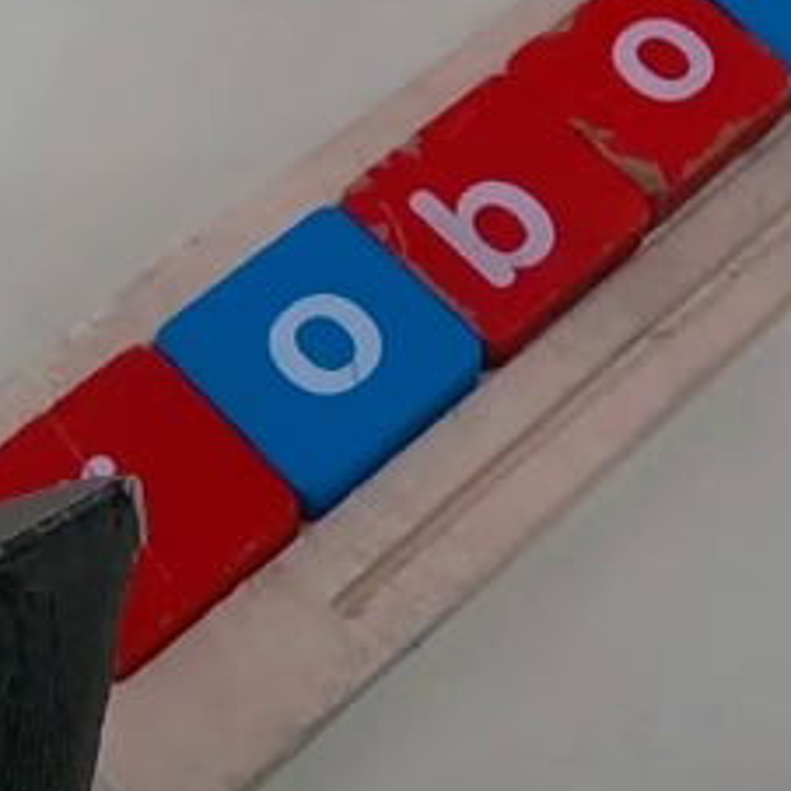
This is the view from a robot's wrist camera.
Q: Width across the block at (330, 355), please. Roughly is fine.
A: 0.03 m
